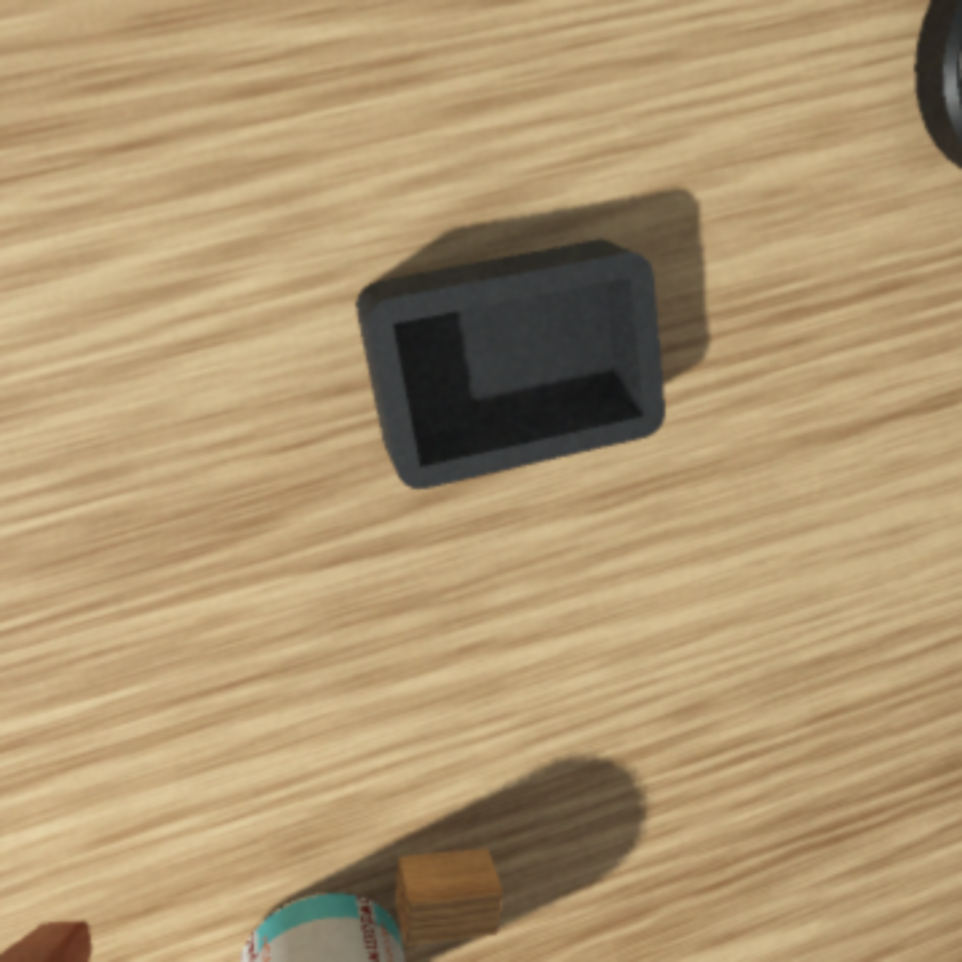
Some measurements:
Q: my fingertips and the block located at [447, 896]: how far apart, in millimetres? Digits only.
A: 344
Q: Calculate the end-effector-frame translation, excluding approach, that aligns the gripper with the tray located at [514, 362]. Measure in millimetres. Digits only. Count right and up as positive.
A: [-12, +10]
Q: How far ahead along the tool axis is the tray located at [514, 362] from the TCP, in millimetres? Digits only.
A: 285
